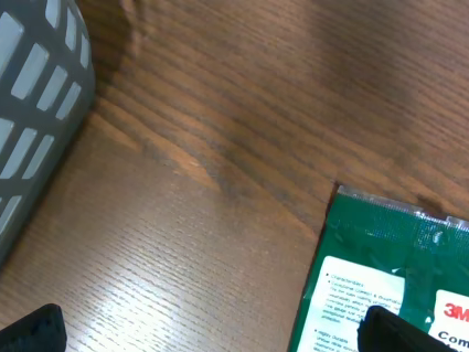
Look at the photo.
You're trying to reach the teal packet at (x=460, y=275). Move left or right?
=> right
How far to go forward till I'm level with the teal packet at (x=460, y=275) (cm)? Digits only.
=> 10.2
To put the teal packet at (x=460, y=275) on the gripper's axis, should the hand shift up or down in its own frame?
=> down
